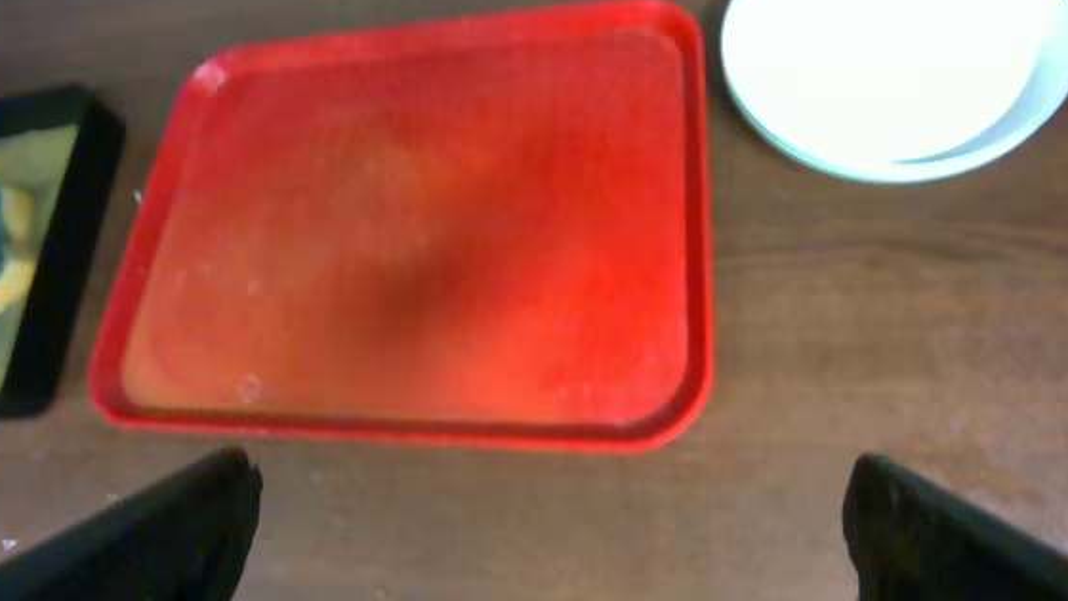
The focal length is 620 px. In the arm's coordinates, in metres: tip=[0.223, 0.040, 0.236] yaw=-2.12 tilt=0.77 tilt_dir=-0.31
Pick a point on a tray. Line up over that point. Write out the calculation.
Tray: pixel (414, 275)
Where the gripper would land: (653, 466)
Error right in the image ≈ -0.148 m
Error up in the image ≈ 0.116 m
Image right, in the arm's axes = (cos(yaw), sin(yaw)) = (cos(-2.12), sin(-2.12)) = (-0.522, -0.853)
Image up, in the arm's axes = (-sin(yaw), cos(yaw)) = (0.853, -0.522)
Move = error right * image right + error up * image up = -0.148 * (-0.522, -0.853) + 0.116 * (0.853, -0.522) = (0.176, 0.066) m
Target = tip + move = (0.223, 0.040) + (0.176, 0.066) = (0.399, 0.106) m
Length of the move = sqrt(0.176^2 + 0.066^2) = 0.188 m
Lined up before the move (within 0.02 m)? 0.188 >= 0.02, so no
